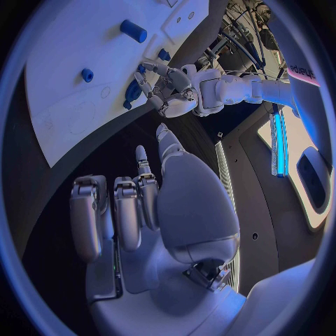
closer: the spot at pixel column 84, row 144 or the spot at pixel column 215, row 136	the spot at pixel column 84, row 144
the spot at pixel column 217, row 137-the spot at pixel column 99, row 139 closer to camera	the spot at pixel column 99, row 139
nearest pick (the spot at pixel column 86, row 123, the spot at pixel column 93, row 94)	the spot at pixel column 93, row 94
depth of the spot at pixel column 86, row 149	22.2 cm
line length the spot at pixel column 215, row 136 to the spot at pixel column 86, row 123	338.0 cm
